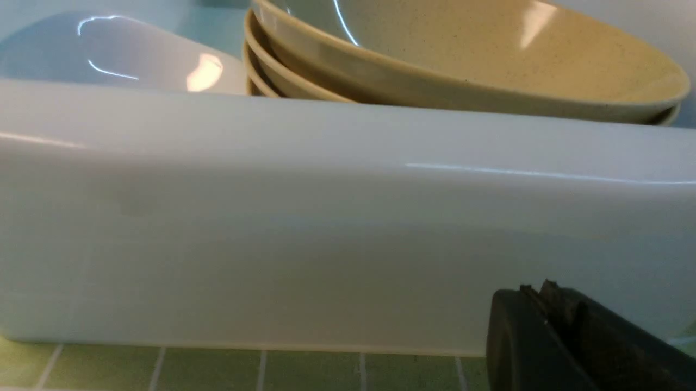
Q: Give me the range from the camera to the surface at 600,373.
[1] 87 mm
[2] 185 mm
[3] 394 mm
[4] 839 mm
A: 1
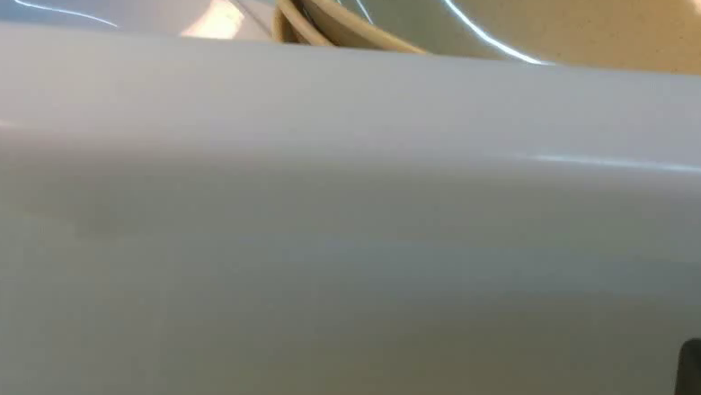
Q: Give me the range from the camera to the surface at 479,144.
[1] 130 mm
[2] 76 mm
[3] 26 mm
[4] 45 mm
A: 1
